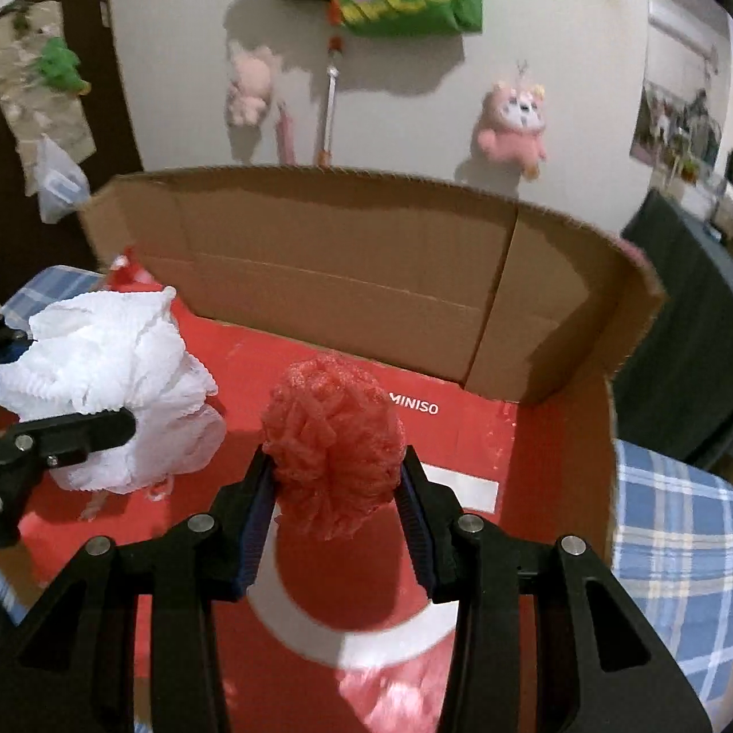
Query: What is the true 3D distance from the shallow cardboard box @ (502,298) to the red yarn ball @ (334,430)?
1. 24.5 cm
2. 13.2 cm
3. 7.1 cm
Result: 2
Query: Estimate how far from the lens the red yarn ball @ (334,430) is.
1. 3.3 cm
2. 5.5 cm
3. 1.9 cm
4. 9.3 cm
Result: 4
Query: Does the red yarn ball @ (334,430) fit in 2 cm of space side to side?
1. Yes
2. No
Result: 2
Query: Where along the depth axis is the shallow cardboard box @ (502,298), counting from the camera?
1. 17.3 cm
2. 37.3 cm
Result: 1
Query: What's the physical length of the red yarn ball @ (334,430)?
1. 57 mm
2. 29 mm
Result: 1
